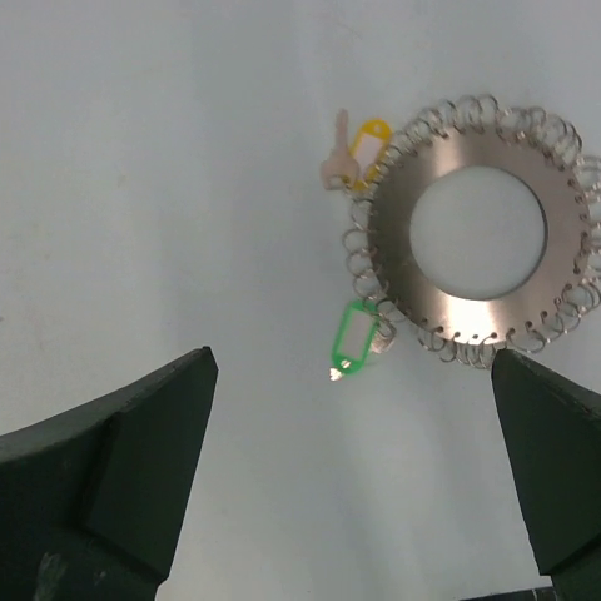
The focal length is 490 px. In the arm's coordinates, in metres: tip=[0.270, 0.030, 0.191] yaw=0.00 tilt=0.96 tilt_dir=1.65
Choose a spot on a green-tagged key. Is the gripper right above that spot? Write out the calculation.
Green-tagged key: pixel (358, 322)
Spot straight below the gripper: (388, 346)
Offset right in the picture ~ -0.019 m
Offset up in the picture ~ 0.016 m
Picture right, in the arm's axes = (cos(yaw), sin(yaw)) = (cos(0.00), sin(0.00)) = (1.000, 0.000)
Picture up, in the arm's axes = (-sin(yaw), cos(yaw)) = (0.000, 1.000)
Move = offset right * picture right + offset up * picture up = -0.019 * (1.000, 0.000) + 0.016 * (0.000, 1.000) = (-0.019, 0.016) m
Target = tip + move = (0.270, 0.030) + (-0.019, 0.016) = (0.251, 0.046) m
Length of the move = sqrt((-0.019)**2 + 0.016**2) = 0.025 m
Lined up (within 0.02 m)? 0.025 >= 0.02, so no
